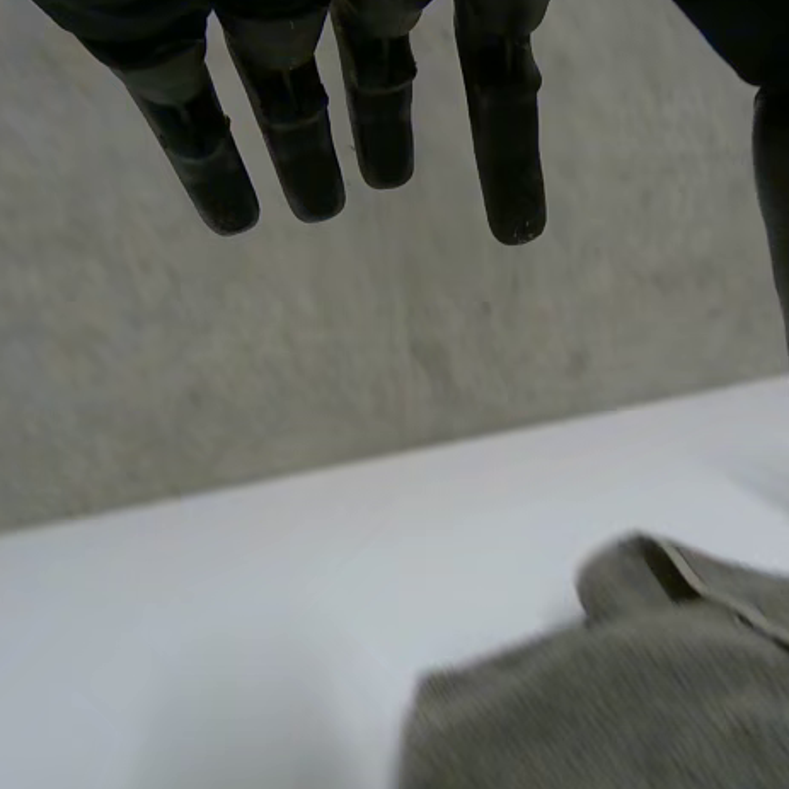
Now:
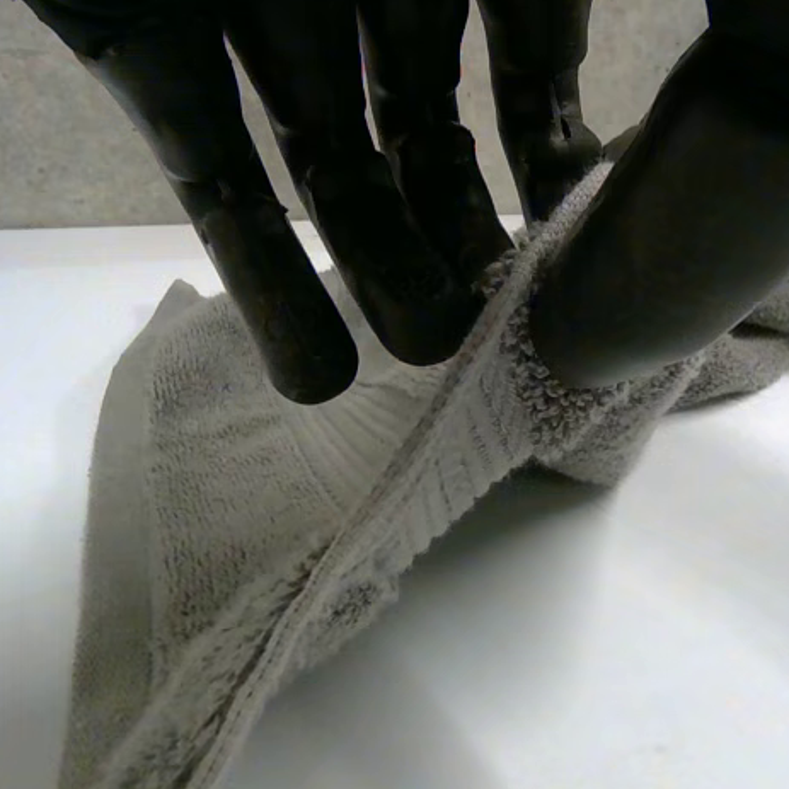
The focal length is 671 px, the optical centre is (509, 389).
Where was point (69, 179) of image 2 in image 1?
[280, 438]
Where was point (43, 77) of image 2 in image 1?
[260, 361]
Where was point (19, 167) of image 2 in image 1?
[243, 436]
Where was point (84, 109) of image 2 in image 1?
[290, 380]
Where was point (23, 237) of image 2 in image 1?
[244, 498]
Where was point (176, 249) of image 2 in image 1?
[362, 503]
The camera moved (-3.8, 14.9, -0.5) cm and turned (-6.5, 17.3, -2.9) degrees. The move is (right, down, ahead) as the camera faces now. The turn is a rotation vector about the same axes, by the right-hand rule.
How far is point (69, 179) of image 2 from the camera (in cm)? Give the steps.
Match in image 1: (280, 438)
Lens distortion: small
Without the rotation = (280, 438) rotated by (6.5, -17.3, 2.9) degrees = (19, 344)
Disparity in y = 344 - 179 = 165 px
Pixels from centre = 344 - 389 = -45 px
Depth = (focal length · move down - pixels from centre · move ahead) / disparity = (671 · 14.9 - (-45) · (-0.5)) / 165 = (9997.9 - 22.5) / 165 = 9975.4 / 165 = 60.5 cm
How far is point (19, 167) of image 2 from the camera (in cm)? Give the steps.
Match in image 1: (243, 436)
Lens distortion: small
Without the rotation = (243, 436) rotated by (6.5, -17.3, 2.9) degrees = (-33, 339)
Disparity in y = 339 - 167 = 172 px
Pixels from centre = 339 - 389 = -50 px
Depth = (focal length · move down - pixels from centre · move ahead) / disparity = (671 · 14.9 - (-50) · (-0.5)) / 172 = (9997.9 - 25) / 172 = 9972.9 / 172 = 58.0 cm
